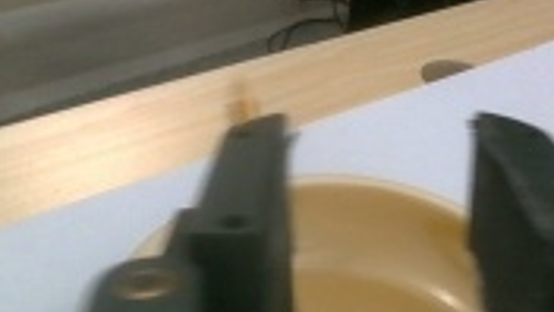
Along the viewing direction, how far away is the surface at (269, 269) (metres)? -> 0.077 metres.
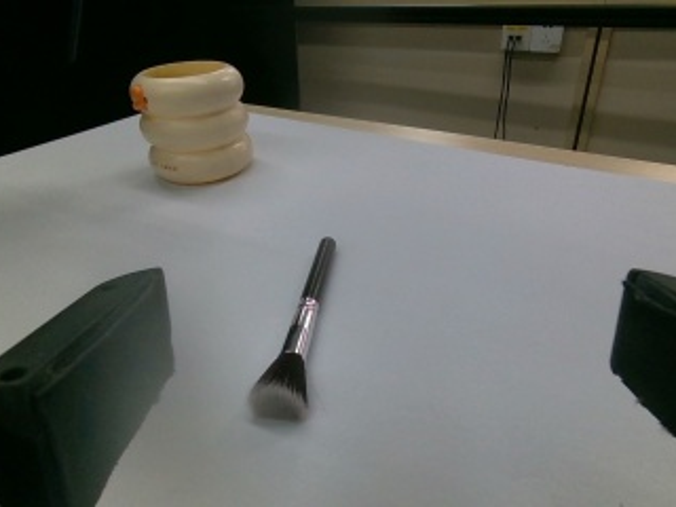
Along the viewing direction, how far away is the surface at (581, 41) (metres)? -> 1.272 metres.
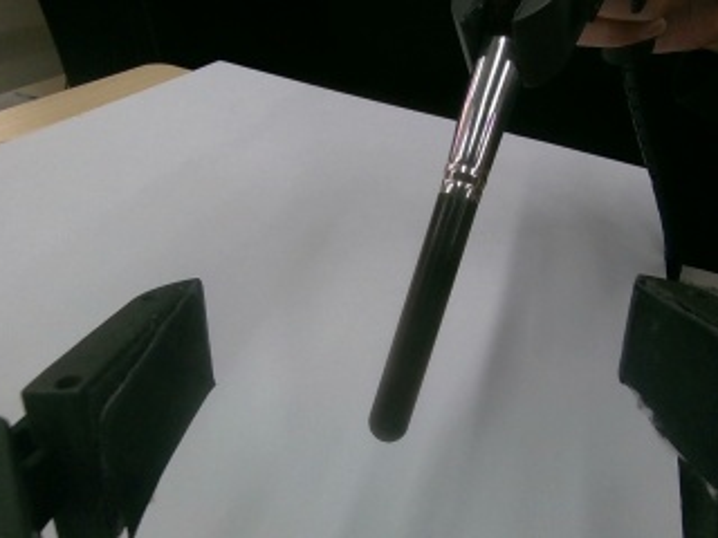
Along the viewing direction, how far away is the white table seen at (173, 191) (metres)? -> 0.355 metres.
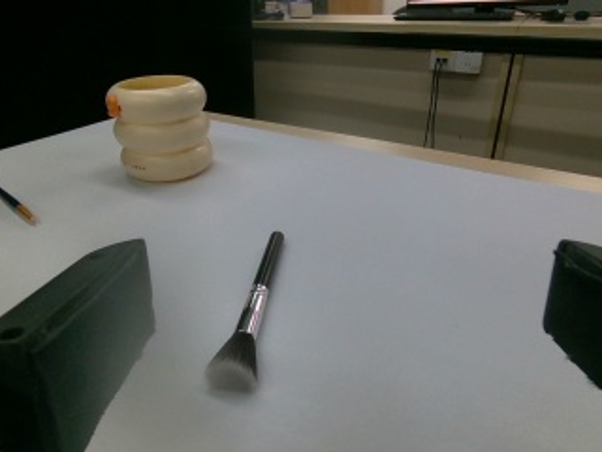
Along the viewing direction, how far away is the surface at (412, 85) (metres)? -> 1.490 metres.
